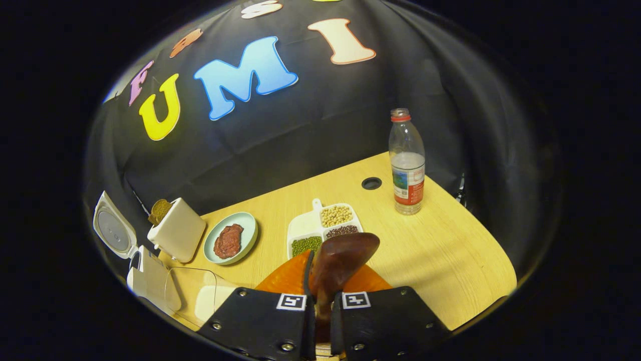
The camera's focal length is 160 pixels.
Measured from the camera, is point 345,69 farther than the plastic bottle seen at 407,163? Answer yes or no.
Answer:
yes
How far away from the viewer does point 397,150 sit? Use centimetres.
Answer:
Depth: 21.4 cm.
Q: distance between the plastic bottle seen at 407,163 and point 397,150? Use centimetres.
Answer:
Roughly 2.6 cm.
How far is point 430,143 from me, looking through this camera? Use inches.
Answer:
Close to 18.5 in.
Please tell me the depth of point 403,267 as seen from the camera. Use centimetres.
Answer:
I'd estimate 19.1 cm.
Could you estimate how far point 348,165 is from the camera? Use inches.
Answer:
Around 19.8 in.
